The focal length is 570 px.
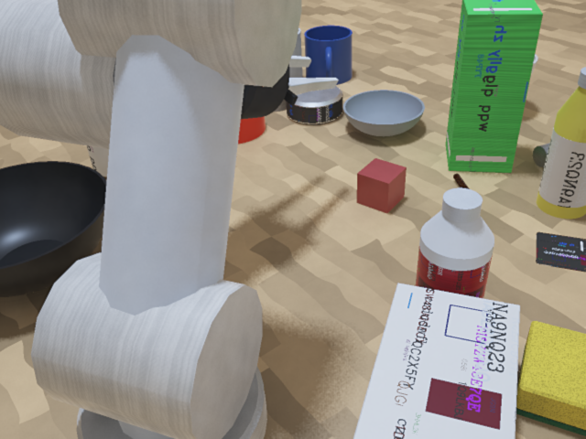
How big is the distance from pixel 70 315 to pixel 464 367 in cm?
26.4

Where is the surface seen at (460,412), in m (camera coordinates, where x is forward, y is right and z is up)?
(0.370, 0.108, -0.125)

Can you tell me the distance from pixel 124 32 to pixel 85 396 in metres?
0.220

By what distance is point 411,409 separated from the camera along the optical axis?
1.225ft

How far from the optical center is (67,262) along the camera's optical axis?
0.534 m

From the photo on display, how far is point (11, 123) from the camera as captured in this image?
0.404m

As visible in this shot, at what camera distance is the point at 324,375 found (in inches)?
18.61

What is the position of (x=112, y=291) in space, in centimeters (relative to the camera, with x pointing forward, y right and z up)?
(34.8, -11.0, -4.4)

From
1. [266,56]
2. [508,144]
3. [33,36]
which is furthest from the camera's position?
[508,144]

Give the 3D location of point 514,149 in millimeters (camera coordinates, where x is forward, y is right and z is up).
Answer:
(686, 265, 84)

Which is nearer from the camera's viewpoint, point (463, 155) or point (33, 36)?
point (33, 36)

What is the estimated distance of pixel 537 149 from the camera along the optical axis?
2.332ft

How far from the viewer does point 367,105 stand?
846 millimetres

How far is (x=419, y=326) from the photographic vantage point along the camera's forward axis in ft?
1.415

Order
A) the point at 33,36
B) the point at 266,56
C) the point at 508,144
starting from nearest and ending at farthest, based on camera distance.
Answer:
the point at 266,56
the point at 33,36
the point at 508,144

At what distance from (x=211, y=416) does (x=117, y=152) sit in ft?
0.563

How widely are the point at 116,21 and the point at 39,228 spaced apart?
1.300 feet

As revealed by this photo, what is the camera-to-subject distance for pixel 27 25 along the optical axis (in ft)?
1.218

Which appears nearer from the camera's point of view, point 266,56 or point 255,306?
point 266,56

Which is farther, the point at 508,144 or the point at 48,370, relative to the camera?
the point at 508,144

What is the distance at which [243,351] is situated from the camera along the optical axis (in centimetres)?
38.7

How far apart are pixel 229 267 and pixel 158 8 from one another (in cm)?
32.6

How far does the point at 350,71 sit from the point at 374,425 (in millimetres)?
707
